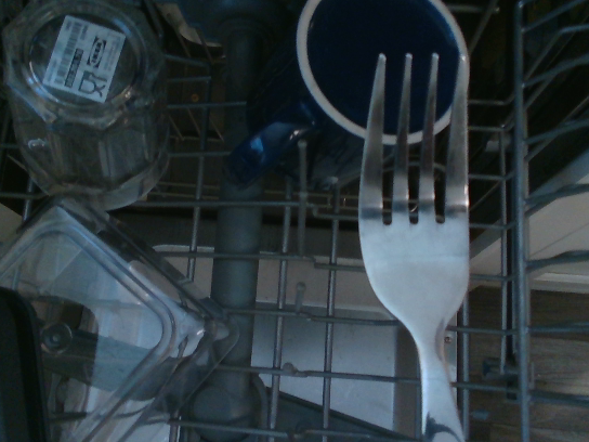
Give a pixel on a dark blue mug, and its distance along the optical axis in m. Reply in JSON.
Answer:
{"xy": [357, 33], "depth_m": 0.282}

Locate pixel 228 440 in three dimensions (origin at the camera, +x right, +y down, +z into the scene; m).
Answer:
(-0.038, 0.126, 0.382)

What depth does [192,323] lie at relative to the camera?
295 millimetres

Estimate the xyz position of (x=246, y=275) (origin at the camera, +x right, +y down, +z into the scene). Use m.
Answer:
(-0.028, 0.032, 0.385)

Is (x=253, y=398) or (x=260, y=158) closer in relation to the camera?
(x=260, y=158)

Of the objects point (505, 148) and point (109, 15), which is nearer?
point (109, 15)

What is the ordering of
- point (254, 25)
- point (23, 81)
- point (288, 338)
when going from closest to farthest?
1. point (23, 81)
2. point (254, 25)
3. point (288, 338)

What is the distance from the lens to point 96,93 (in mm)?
261

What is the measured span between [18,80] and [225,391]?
0.667 ft

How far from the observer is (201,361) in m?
0.33

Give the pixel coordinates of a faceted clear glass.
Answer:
[84, 98]

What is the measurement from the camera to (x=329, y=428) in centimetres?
39.4

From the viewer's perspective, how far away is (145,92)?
0.900ft

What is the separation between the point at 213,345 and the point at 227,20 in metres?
0.17

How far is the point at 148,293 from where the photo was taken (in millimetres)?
291

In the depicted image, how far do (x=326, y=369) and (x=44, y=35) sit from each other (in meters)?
0.25

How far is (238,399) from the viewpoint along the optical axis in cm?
37.5

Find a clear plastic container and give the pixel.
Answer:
[93, 347]

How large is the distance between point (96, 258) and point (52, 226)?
0.082 feet

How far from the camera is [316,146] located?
29.9 centimetres
